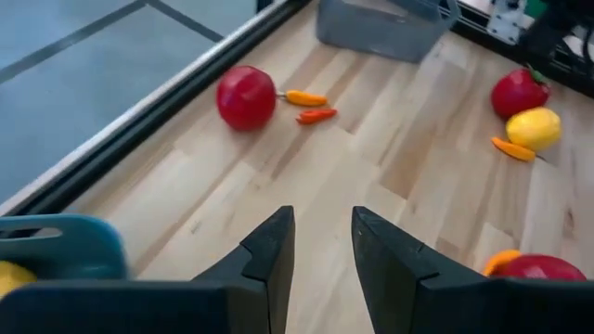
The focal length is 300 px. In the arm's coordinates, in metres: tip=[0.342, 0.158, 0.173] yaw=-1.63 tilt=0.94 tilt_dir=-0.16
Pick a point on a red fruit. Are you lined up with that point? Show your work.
Red fruit: pixel (246, 92)
Spot straight below the gripper: (283, 306)
Gap right in the image ~ -0.049 m
Gap up in the image ~ 0.192 m
Image right, in the arm's axes = (cos(yaw), sin(yaw)) = (cos(-1.63), sin(-1.63)) = (-0.059, -0.998)
Image up, in the arm's axes = (-sin(yaw), cos(yaw)) = (0.998, -0.059)
Move = gap right * image right + gap up * image up = -0.049 * (-0.059, -0.998) + 0.192 * (0.998, -0.059) = (0.195, 0.038) m
Target = tip + move = (0.342, 0.158) + (0.195, 0.038) = (0.537, 0.196) m
Distance to move = sqrt(0.195**2 + 0.038**2) = 0.199 m
Lined up (within 0.02 m)? 0.199 >= 0.02, so no
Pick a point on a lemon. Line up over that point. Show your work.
Lemon: pixel (533, 128)
Spot straight below the gripper: (283, 306)
Gap right in the image ~ 0.309 m
Gap up in the image ~ 0.208 m
Image right, in the arm's axes = (cos(yaw), sin(yaw)) = (cos(-1.63), sin(-1.63)) = (-0.059, -0.998)
Image up, in the arm's axes = (-sin(yaw), cos(yaw)) = (0.998, -0.059)
Move = gap right * image right + gap up * image up = 0.309 * (-0.059, -0.998) + 0.208 * (0.998, -0.059) = (0.189, -0.321) m
Target = tip + move = (0.342, 0.158) + (0.189, -0.321) = (0.531, -0.163) m
Distance to move = sqrt(0.189**2 + (-0.321)**2) = 0.373 m
Lined up to begin with (within 0.02 m)? 0.373 >= 0.02, so no
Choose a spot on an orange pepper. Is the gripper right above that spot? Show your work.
Orange pepper: pixel (312, 116)
Spot straight below the gripper: (283, 306)
Gap right in the image ~ 0.028 m
Gap up in the image ~ 0.210 m
Image right, in the arm's axes = (cos(yaw), sin(yaw)) = (cos(-1.63), sin(-1.63)) = (-0.059, -0.998)
Image up, in the arm's axes = (-sin(yaw), cos(yaw)) = (0.998, -0.059)
Move = gap right * image right + gap up * image up = 0.028 * (-0.059, -0.998) + 0.210 * (0.998, -0.059) = (0.208, -0.040) m
Target = tip + move = (0.342, 0.158) + (0.208, -0.040) = (0.550, 0.118) m
Distance to move = sqrt(0.208**2 + (-0.040)**2) = 0.212 m
Lined up (within 0.02 m)? 0.212 >= 0.02, so no
